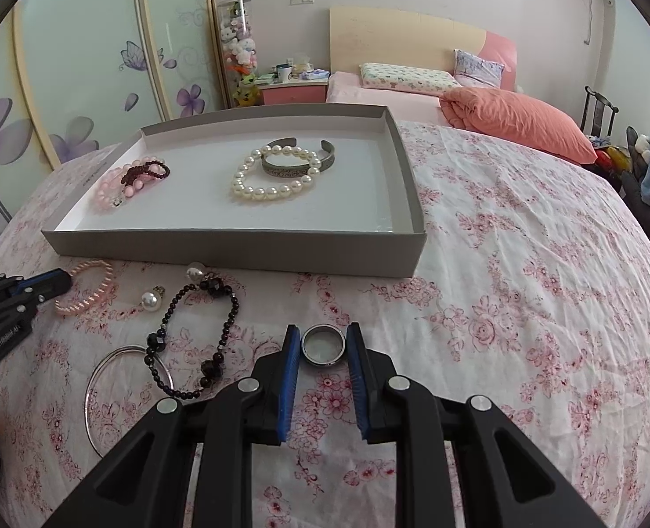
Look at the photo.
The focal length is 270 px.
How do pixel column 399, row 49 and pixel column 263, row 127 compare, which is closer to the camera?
pixel column 263, row 127
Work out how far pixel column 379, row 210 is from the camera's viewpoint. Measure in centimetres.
18.7
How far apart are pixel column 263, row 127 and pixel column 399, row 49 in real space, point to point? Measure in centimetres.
192.7
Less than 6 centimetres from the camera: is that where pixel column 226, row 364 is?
no
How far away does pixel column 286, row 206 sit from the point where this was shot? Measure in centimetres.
19.3
